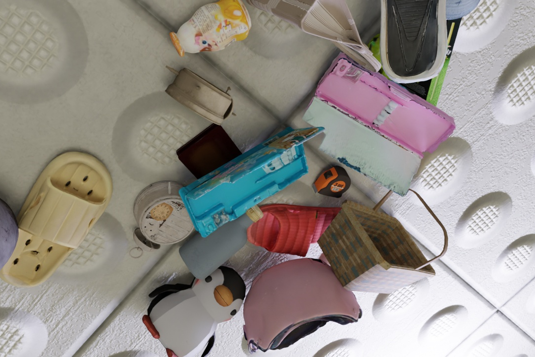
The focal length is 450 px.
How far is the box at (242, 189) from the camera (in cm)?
73.0
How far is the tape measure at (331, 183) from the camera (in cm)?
85.9
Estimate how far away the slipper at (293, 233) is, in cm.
88.5
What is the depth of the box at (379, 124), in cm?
76.2
